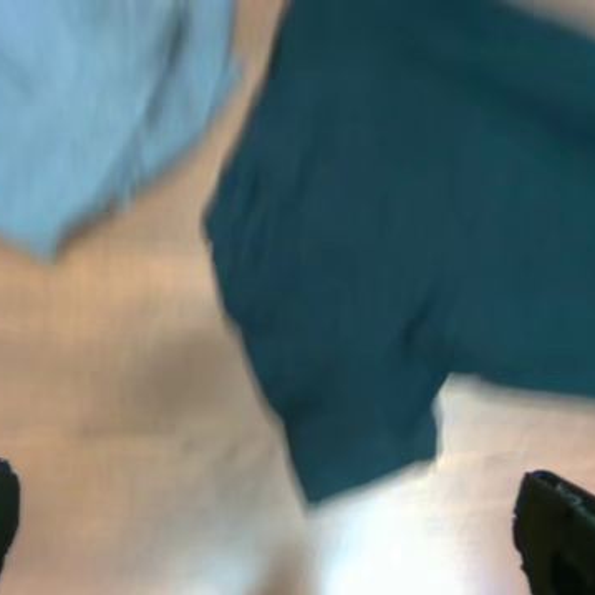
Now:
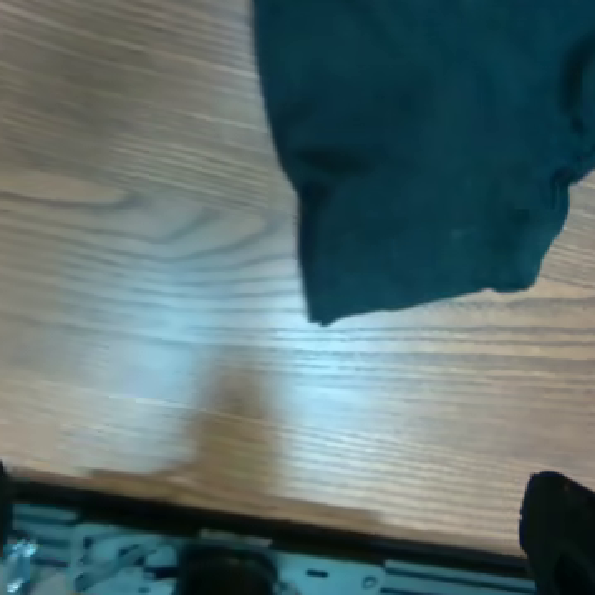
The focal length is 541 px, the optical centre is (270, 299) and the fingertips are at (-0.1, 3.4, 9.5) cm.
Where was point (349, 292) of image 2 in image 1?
[328, 479]
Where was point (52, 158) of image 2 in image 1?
[145, 430]
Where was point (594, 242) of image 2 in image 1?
[470, 420]
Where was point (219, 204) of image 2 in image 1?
[241, 439]
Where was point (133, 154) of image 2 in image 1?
[190, 420]
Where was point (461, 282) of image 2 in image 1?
[394, 461]
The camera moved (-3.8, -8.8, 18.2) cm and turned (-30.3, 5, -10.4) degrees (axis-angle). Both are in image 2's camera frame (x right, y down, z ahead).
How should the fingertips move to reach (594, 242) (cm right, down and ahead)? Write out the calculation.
In image 1: (470, 420)
Lens distortion: small
Without the rotation = (470, 420) rotated by (30.3, -5, 10.4) degrees = (420, 159)
Parallax in x = 420 - 594 = -174 px
Pixels from centre = 420 - 270 = 150 px
Depth = (focal length * move right - pixels from centre * move ahead) / parallax = (541 * (-3.8) - 150 * 18.2) / (-174) = (-2055.8 - 2730) / (-174) = -4785.8 / (-174) = 27.5 cm
Right of the camera ~ 16.7 cm
Down from the camera ~ -2.9 cm
From the fingertips = (right, down, depth) - fingertips = (16.7, -2.9, 27.5) - (-0.1, 3.4, 9.5) = (16.8, -6.3, 18.0) cm
Is that point where the fingertips would close? no
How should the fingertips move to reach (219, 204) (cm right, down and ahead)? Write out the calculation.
In image 1: (241, 439)
Lens distortion: small
Without the rotation = (241, 439) rotated by (30.3, -5, 10.4) degrees = (193, 135)
Parallax in y = 135 - 204 = -69 px
Pixels from centre = 135 - 299 = -164 px
Depth = (focal length * move down - pixels from centre * move ahead) / parallax = (541 * (-8.8) - (-164) * 18.2) / (-69) = (-4760.8 - (-2984.8)) / (-69) = -1776 / (-69) = 25.7 cm
Right of the camera = (x - centre x) * depth / focal length = (219 - 270) * 25.7 / 541 = -2.4 cm
Down from the camera = (y - centre y) * depth / focal length = (204 - 299) * 25.7 / 541 = -4.5 cm
From the fingertips = (right, down, depth) - fingertips = (-2.4, -4.5, 25.7) - (-0.1, 3.4, 9.5) = (-2.3, -7.9, 16.2) cm
Is that point where the fingertips would close? no
